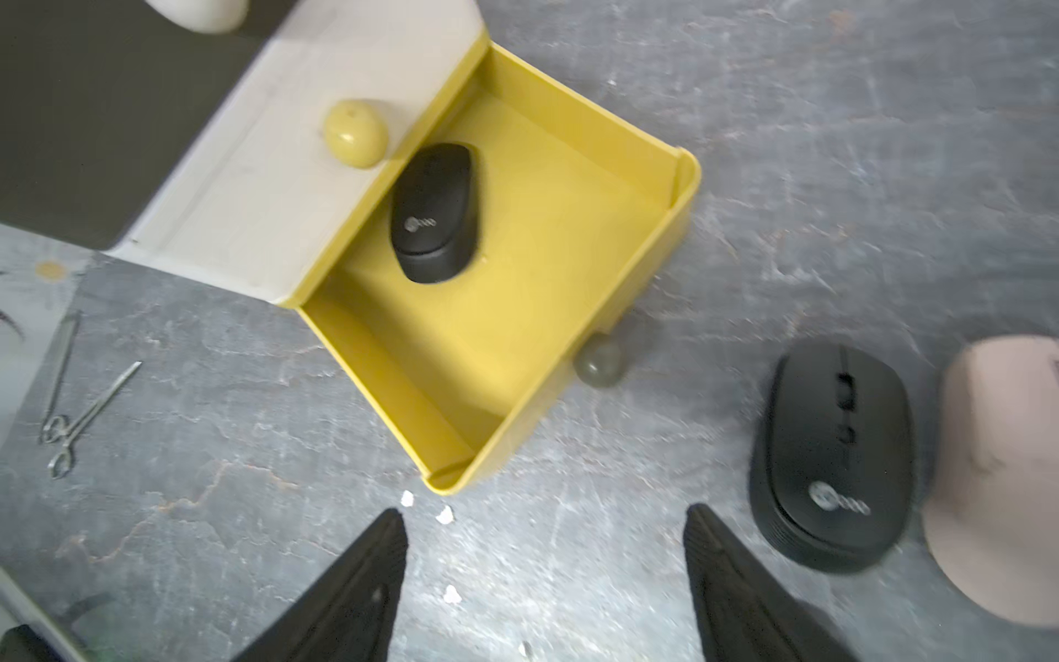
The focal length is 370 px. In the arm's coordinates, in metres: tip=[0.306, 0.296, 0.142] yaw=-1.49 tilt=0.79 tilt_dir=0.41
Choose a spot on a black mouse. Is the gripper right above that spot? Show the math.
Black mouse: at (833, 465)
Spot straight below the gripper: (606, 481)
Error right in the picture ≈ 0.101 m
Error up in the picture ≈ 0.013 m
Picture right, in the arm's axes = (cos(yaw), sin(yaw)) = (cos(-1.49), sin(-1.49)) = (0.081, -0.997)
Picture up, in the arm's axes = (-sin(yaw), cos(yaw)) = (0.997, 0.081)
Move = error right * picture right + error up * picture up = 0.101 * (0.081, -0.997) + 0.013 * (0.997, 0.081) = (0.021, -0.100) m
Goal = tip + move = (0.306, 0.296) + (0.021, -0.100) = (0.327, 0.196) m
Distance to move = sqrt(0.021^2 + (-0.100)^2) = 0.102 m
Lined up (within 0.02 m)? 0.102 >= 0.02, so no
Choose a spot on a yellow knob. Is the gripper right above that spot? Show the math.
Yellow knob: at (354, 127)
Spot straight below the gripper: (606, 481)
Error right in the picture ≈ -0.092 m
Error up in the picture ≈ 0.147 m
Picture right, in the arm's axes = (cos(yaw), sin(yaw)) = (cos(-1.49), sin(-1.49)) = (0.081, -0.997)
Picture up, in the arm's axes = (-sin(yaw), cos(yaw)) = (0.997, 0.081)
Move = error right * picture right + error up * picture up = -0.092 * (0.081, -0.997) + 0.147 * (0.997, 0.081) = (0.139, 0.104) m
Goal = tip + move = (0.306, 0.296) + (0.139, 0.104) = (0.445, 0.400) m
Distance to move = sqrt(0.139^2 + 0.104^2) = 0.174 m
Lined up (within 0.02 m)? 0.174 >= 0.02, so no
